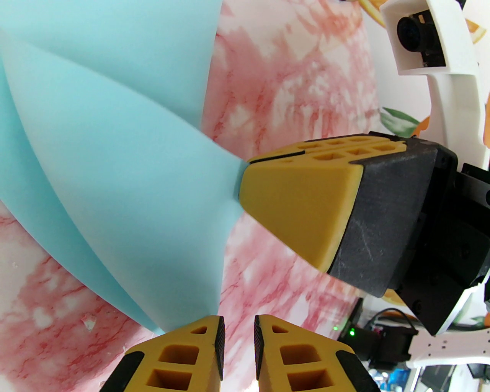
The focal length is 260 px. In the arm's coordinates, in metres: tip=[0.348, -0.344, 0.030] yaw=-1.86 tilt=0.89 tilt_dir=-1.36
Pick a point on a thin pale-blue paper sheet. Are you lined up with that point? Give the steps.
Thin pale-blue paper sheet: pixel (147, 190)
Spot straight below the gripper: (192, 301)
Gap right in the image ≈ -0.018 m
Gap up in the image ≈ 0.048 m
Image right, in the arm's axes = (cos(yaw), sin(yaw)) = (cos(-1.86), sin(-1.86)) = (-0.285, -0.958)
Image up, in the arm's axes = (-sin(yaw), cos(yaw)) = (0.958, -0.285)
Move = gap right · image right + gap up · image up = -0.018 · (-0.285, -0.958) + 0.048 · (0.958, -0.285) = (0.051, 0.004) m
New position = tip + move = (0.348, -0.344) + (0.051, 0.004) = (0.399, -0.340) m
Length of the move = √(0.051² + 0.004²) = 0.051 m
Lined up (within 0.02 m)? 0.051 ≥ 0.02, so no
